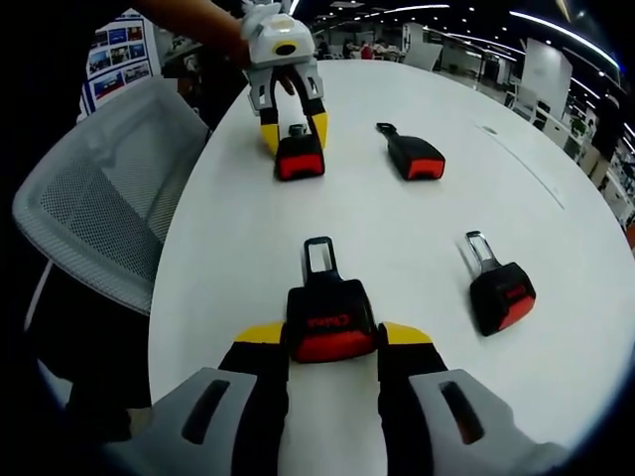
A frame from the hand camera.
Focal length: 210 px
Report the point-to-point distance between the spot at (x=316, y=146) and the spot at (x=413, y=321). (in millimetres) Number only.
190
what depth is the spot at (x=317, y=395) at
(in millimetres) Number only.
99
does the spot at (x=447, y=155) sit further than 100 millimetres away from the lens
yes
